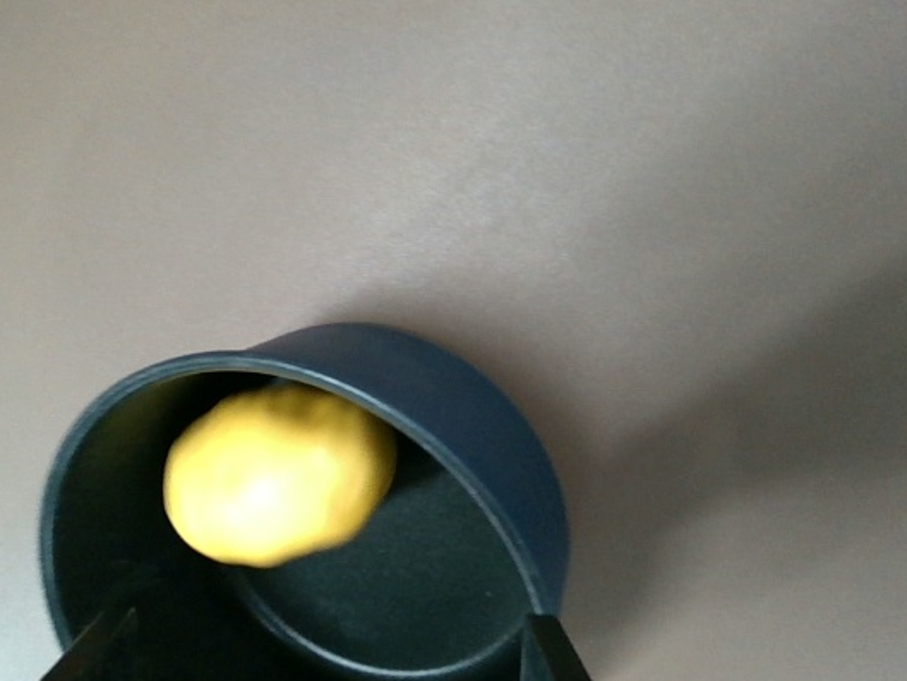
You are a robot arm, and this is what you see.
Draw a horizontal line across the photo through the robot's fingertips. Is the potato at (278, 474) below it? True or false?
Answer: False.
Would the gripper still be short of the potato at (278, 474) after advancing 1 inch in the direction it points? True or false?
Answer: True.
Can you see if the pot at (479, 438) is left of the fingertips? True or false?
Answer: False.
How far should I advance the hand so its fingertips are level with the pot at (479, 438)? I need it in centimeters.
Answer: 3.1 centimeters.
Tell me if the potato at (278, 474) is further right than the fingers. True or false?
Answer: False.
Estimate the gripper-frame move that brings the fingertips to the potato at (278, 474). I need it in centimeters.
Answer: Left: 2.1 centimeters, up: 2.7 centimeters and forward: 4.9 centimeters.
